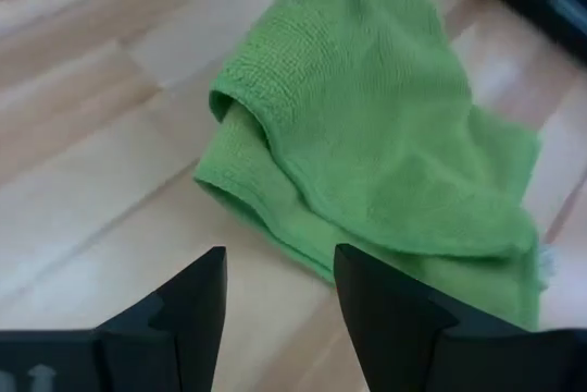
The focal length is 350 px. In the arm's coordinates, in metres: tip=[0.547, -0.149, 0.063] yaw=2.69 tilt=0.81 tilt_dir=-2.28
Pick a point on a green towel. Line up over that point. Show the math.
Green towel: at (358, 157)
Spot straight below the gripper: (237, 293)
Gap right in the image: about 0.054 m
Gap up in the image: about 0.064 m
Image right, in the arm's axes = (cos(yaw), sin(yaw)) = (cos(2.69), sin(2.69)) = (-0.900, 0.436)
Image up, in the arm's axes = (-sin(yaw), cos(yaw)) = (-0.436, -0.900)
Move = gap right * image right + gap up * image up = 0.054 * (-0.900, 0.436) + 0.064 * (-0.436, -0.900) = (-0.077, -0.034) m
Target = tip + move = (0.547, -0.149) + (-0.077, -0.034) = (0.470, -0.183) m
Length of the move = sqrt((-0.077)^2 + (-0.034)^2) = 0.084 m
Lined up already (within 0.02 m)? 0.084 >= 0.02, so no
